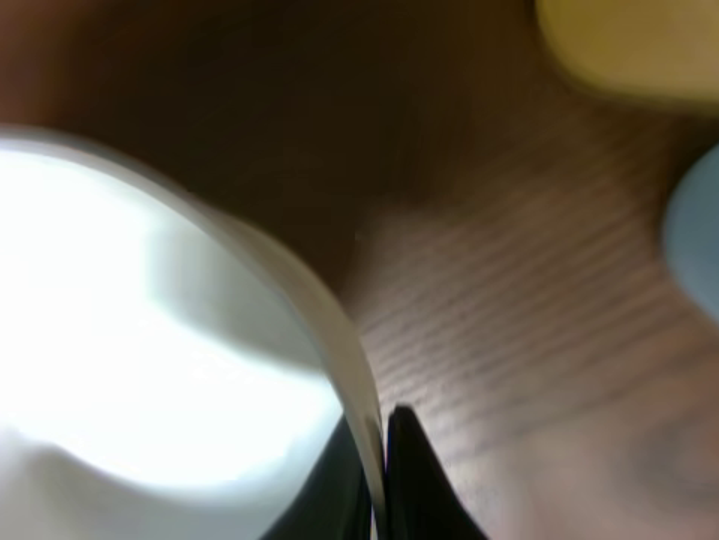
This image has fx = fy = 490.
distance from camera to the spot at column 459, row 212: 14.9 cm.
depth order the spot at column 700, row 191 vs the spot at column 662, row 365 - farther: The spot at column 662, row 365.
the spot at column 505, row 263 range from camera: 15.1 cm.
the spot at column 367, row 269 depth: 15.6 cm.
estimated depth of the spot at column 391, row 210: 15.0 cm.
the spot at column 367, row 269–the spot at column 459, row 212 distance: 3.4 cm.
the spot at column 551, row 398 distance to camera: 16.1 cm.
